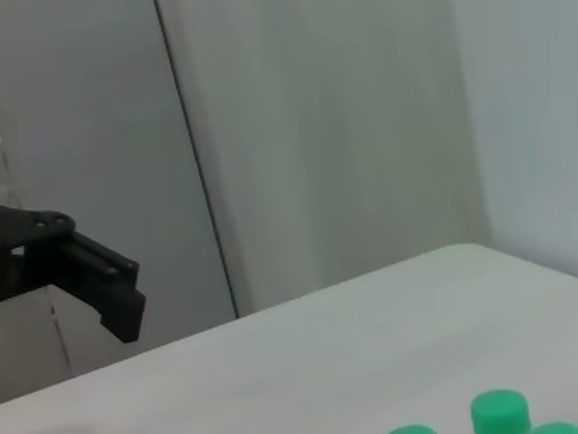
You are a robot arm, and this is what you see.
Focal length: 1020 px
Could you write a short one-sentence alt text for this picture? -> A black gripper finger reaches in over a white table with green caps at the bottom edge.
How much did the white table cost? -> Can't tell from the photo.
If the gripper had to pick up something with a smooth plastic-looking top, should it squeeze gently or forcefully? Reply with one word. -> Gently
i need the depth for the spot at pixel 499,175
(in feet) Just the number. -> 2.8
